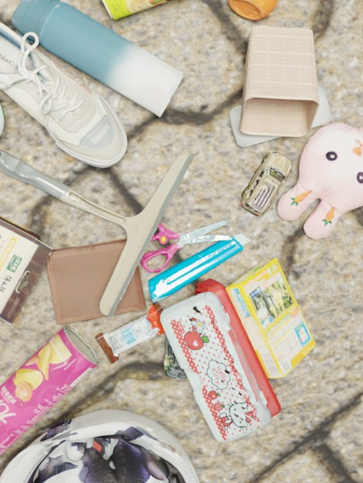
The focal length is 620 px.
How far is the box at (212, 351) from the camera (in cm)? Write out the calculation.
Endpoints: (187, 297), (252, 433)
Real size: about 19.8 cm
Size in pixels = sqrt((252 - 187)^2 + (433 - 297)^2) = 151 px
Depth = focal length * real size / size in pixels = 620 * 19.8 / 151 = 81.3 cm
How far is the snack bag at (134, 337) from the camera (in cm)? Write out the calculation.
Endpoints: (100, 345), (162, 309)
Real size: about 9.7 cm
Size in pixels = sqrt((162 - 100)^2 + (345 - 309)^2) = 72 px
Depth = focal length * real size / size in pixels = 620 * 9.7 / 72 = 83.5 cm
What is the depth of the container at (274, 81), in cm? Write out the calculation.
Endpoints: (277, 26), (277, 136)
Real size: about 13.9 cm
Size in pixels = 136 - 26 = 110 px
Depth = focal length * real size / size in pixels = 620 * 13.9 / 110 = 78.3 cm
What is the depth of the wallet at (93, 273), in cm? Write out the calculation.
Endpoints: (49, 288), (140, 272)
Real size: about 12.2 cm
Size in pixels = sqrt((140 - 49)^2 + (288 - 272)^2) = 92 px
Depth = focal length * real size / size in pixels = 620 * 12.2 / 92 = 82.2 cm
